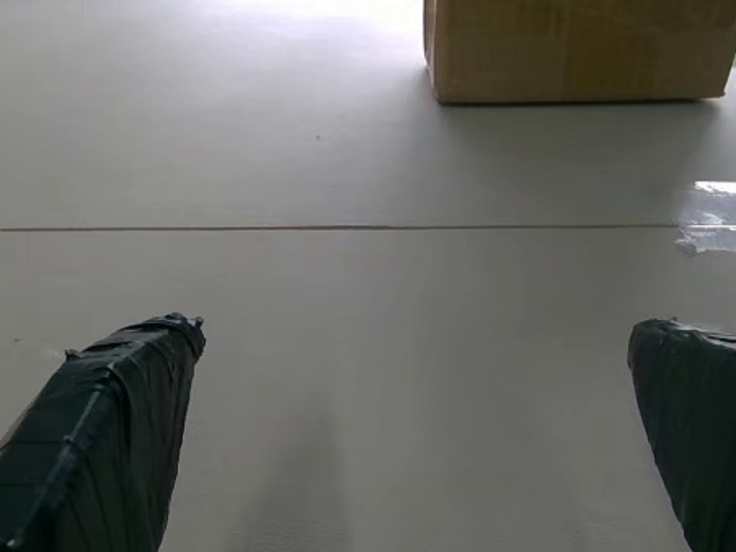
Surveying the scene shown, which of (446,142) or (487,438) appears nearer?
(487,438)

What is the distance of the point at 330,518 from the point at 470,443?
0.132 ft

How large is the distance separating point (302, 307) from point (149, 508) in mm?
131

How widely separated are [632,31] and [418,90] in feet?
0.39

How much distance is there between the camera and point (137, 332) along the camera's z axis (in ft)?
0.29

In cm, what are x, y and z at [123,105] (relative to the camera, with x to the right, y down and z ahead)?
(-14.0, -9.8, 36.3)

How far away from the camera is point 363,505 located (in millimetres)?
146

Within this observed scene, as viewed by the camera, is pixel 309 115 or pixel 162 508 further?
pixel 309 115

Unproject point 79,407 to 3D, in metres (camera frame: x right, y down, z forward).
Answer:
(-0.030, 0.014, 0.066)

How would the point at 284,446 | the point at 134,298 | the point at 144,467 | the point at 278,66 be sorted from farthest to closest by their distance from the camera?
the point at 278,66 > the point at 134,298 > the point at 284,446 > the point at 144,467

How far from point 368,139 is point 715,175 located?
6.50 inches

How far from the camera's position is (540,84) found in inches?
13.68

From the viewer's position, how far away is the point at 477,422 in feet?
0.55

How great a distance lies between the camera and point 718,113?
371 mm

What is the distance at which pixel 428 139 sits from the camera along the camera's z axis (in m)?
0.33

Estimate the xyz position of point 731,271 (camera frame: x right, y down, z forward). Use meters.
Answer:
(0.129, -0.001, 0.231)

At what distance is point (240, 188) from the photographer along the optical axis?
0.28m

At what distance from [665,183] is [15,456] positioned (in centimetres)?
29.2

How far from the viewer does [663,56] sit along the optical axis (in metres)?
0.34

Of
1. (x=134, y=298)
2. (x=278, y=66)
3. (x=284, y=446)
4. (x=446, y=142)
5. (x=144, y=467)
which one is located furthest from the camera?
(x=278, y=66)

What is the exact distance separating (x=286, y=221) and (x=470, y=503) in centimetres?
14.3

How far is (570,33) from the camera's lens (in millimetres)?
334

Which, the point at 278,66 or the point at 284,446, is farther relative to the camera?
the point at 278,66
